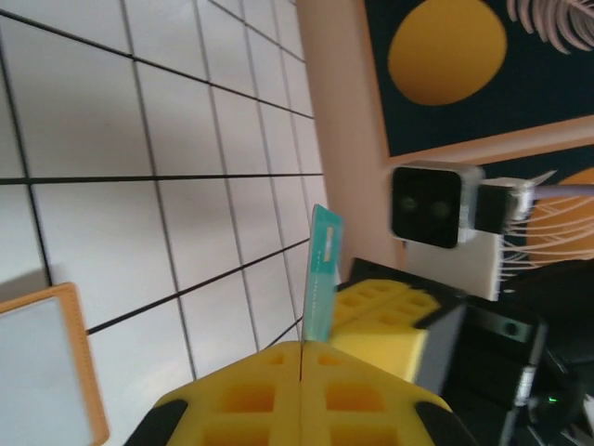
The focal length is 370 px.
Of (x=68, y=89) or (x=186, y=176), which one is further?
(x=186, y=176)

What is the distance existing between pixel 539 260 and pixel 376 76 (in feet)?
1.34

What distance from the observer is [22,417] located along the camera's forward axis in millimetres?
191

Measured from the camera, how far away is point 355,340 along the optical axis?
0.14m

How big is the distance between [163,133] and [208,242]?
0.11 meters

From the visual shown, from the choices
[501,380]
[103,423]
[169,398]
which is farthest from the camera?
[103,423]

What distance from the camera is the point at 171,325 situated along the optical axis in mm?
299

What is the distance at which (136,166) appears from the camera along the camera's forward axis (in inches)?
11.38

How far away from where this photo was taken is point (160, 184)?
309 millimetres

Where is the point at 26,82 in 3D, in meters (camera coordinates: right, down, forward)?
(-0.164, -0.087, 0.221)

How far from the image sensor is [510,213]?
0.18 meters

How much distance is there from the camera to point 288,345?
0.09m

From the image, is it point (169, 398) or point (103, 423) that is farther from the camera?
point (103, 423)

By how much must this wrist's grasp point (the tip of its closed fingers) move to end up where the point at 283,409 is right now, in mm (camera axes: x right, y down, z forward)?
(-3, -3, -32)

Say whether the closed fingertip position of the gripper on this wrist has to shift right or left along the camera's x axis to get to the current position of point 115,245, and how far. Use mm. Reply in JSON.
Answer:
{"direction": "left", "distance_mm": 131}

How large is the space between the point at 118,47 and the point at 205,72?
110mm

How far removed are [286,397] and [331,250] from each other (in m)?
0.07

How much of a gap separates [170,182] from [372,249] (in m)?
0.46

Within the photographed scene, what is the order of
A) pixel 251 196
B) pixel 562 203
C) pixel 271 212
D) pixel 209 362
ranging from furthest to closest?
pixel 562 203, pixel 271 212, pixel 251 196, pixel 209 362

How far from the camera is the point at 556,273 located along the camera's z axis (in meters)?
0.23

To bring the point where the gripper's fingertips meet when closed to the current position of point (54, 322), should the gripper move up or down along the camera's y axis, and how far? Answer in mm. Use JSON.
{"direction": "down", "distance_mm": 22}

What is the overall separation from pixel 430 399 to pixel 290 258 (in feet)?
1.44

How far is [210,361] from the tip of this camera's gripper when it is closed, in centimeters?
26.9

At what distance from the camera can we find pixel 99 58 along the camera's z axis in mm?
270

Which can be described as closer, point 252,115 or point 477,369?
point 477,369

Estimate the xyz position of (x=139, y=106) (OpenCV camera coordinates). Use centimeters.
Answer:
(-12.7, -9.7, 29.9)

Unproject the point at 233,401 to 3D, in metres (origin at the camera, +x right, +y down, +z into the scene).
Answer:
(-0.012, 0.035, 0.072)
